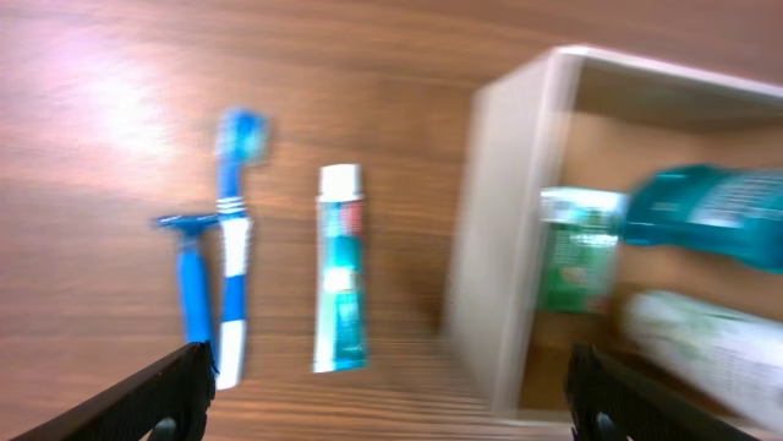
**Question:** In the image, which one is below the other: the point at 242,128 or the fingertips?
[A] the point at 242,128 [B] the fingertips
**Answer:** B

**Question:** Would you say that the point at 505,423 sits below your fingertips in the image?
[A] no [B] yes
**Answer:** B

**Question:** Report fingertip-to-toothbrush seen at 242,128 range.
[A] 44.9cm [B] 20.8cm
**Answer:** B

